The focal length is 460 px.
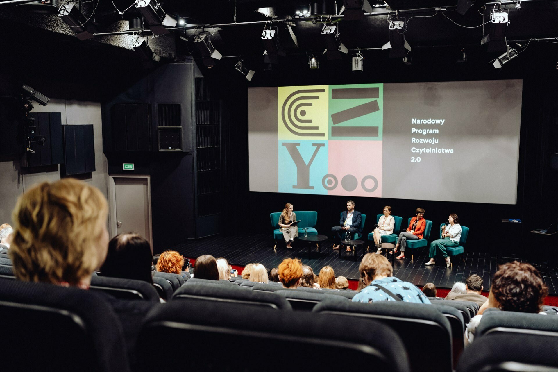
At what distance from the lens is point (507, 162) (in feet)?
26.5

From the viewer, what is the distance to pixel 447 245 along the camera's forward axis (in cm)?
772

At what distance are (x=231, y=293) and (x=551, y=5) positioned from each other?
7.64m

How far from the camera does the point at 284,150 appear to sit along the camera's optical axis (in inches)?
374

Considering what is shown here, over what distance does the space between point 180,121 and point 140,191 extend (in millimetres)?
1776

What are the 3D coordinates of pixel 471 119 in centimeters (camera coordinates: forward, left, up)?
(817, -344, 120)

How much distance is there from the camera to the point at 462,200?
8.38 meters

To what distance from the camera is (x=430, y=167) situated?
8516 mm

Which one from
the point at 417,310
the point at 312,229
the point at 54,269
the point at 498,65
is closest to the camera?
the point at 54,269

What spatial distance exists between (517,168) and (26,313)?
8.65m

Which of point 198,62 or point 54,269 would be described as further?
point 198,62

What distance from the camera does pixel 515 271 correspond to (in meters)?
2.46

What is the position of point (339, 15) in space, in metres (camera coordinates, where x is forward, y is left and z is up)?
(5.87, -0.78, 2.19)

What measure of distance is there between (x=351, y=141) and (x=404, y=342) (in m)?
7.82

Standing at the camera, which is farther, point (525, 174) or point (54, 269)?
point (525, 174)

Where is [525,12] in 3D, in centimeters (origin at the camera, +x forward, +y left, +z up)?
(703, -379, 267)

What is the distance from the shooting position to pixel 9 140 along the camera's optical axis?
731cm

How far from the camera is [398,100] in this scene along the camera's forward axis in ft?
28.1

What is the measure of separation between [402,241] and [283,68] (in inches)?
163

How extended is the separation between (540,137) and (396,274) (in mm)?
3477

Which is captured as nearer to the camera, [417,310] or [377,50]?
[417,310]

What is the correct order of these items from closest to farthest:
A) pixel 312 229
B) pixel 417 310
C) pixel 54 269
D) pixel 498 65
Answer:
pixel 54 269, pixel 417 310, pixel 498 65, pixel 312 229

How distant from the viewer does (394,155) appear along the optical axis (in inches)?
344
